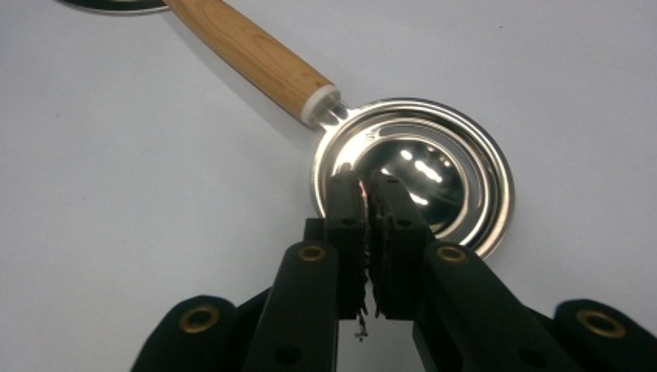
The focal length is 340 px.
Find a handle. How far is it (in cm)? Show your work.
Location: (279, 73)
Endpoints: (237, 68), (265, 33)
Apparent span = sqrt((265 - 237)**2 + (68 - 33)**2) = 45 px
True span ~ 1.9 cm
Distance from the camera = focal length * true span / apparent span = 340 * 1.9 / 45 = 14.4 cm
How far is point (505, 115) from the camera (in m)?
0.15
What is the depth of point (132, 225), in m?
0.13
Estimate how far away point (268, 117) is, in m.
0.15
